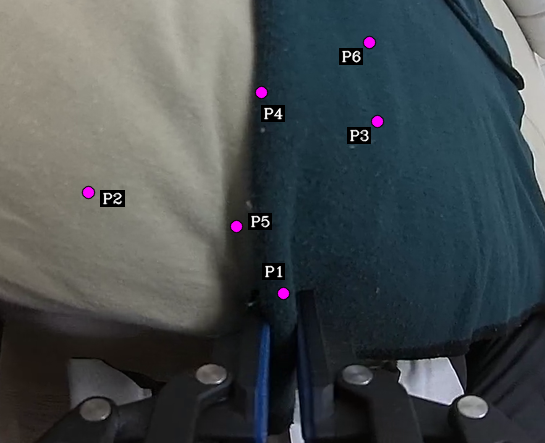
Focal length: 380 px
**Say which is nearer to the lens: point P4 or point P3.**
Point P4, by the look of it.

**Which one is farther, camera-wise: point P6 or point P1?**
The more distant is point P6.

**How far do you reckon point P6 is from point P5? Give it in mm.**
I get 114 millimetres.

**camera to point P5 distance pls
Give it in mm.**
The camera is 105 millimetres from point P5.

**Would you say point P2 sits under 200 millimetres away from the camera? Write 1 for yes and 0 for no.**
1

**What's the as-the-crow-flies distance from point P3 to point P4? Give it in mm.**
They're about 58 millimetres apart.

